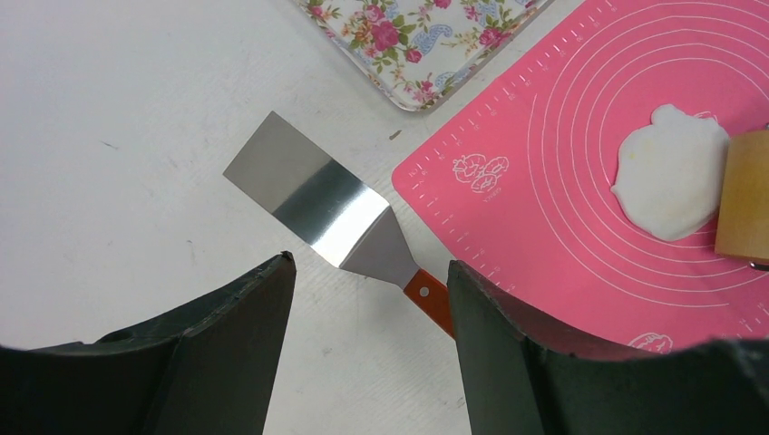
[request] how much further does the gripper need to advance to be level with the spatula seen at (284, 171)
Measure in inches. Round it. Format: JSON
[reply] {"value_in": 7}
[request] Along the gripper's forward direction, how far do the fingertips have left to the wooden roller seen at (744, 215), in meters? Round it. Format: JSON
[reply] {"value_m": 0.11}
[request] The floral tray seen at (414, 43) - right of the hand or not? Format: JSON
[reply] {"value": true}
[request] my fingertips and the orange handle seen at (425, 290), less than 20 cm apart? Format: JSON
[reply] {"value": true}
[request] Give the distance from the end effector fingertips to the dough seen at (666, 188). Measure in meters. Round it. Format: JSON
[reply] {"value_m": 0.29}
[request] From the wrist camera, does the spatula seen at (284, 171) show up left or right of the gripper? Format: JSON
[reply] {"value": "left"}
